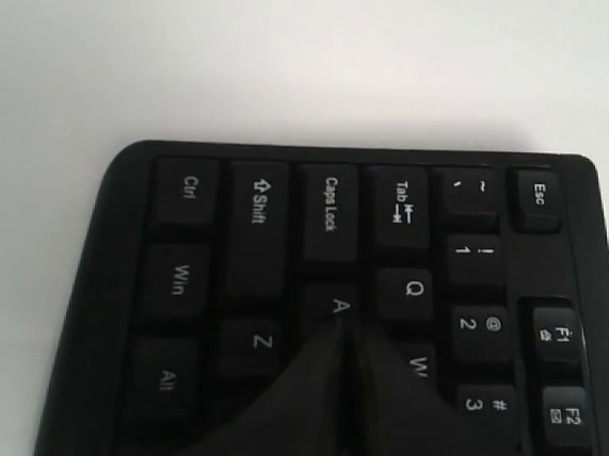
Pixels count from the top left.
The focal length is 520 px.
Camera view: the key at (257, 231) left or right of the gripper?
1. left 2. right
1.

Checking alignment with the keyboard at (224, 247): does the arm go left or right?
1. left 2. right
1.

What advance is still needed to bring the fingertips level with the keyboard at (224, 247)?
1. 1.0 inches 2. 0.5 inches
1.

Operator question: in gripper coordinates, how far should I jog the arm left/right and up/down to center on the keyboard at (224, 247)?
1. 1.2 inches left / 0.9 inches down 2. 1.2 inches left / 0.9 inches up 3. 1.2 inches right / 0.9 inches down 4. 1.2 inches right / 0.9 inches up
2.

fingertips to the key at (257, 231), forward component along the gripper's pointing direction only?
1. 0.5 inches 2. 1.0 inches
2.

